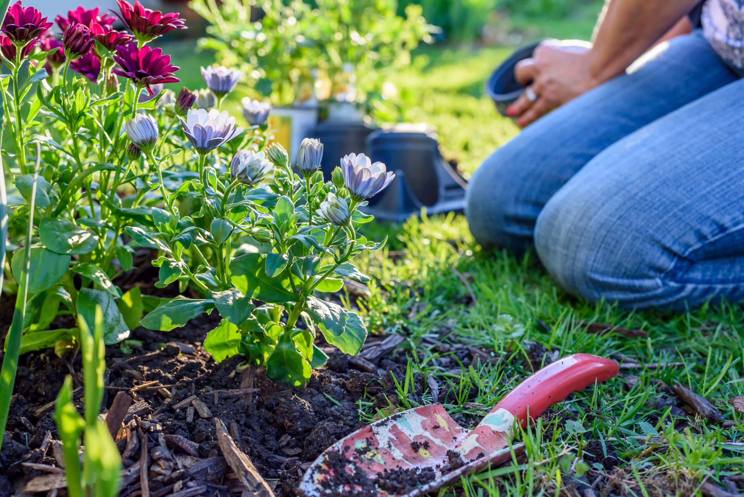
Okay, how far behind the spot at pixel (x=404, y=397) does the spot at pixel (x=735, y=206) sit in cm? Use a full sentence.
Relative to the spot at pixel (x=404, y=397), the spot at pixel (x=735, y=206) is further back by 13.6 centimeters.

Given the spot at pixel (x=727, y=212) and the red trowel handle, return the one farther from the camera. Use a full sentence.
Of the spot at pixel (x=727, y=212) and the red trowel handle, the more remote from the camera is the spot at pixel (x=727, y=212).

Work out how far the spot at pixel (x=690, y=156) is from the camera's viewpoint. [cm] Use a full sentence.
In camera coordinates, the spot at pixel (x=690, y=156) has a depth of 94.4 centimeters.

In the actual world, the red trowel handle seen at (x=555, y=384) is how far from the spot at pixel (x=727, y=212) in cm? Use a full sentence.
The distance of the red trowel handle seen at (x=555, y=384) from the spot at pixel (x=727, y=212) is about 31.4 centimeters.

